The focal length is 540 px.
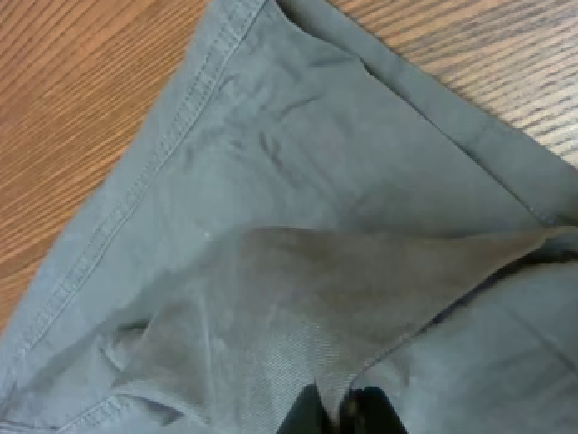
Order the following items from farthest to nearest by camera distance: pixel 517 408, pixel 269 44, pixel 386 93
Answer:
pixel 269 44, pixel 386 93, pixel 517 408

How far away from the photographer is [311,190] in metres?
0.238

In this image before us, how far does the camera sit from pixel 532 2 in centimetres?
18.4

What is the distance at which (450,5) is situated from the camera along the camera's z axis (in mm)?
200

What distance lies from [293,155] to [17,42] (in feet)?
0.697

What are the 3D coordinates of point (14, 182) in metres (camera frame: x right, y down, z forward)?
(-0.172, -0.022, 0.356)

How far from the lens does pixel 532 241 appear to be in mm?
180

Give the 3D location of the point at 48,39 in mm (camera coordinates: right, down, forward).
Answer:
(-139, -104, 329)

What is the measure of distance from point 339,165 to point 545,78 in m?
0.087

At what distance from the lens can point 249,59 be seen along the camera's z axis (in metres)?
0.248

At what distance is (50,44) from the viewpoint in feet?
1.076

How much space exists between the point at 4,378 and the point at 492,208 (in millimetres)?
336

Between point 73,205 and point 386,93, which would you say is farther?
point 73,205

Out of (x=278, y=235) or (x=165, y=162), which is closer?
(x=278, y=235)

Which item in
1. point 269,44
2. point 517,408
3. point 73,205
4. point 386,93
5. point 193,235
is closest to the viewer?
point 517,408

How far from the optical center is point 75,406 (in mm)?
332

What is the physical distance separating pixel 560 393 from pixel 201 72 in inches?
8.15

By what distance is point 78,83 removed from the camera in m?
0.317

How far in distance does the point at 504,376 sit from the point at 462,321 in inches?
0.96

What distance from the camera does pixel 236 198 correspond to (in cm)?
25.9

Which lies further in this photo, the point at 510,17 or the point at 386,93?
the point at 386,93

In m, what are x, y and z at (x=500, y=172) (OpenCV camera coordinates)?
(0.079, -0.017, 0.193)
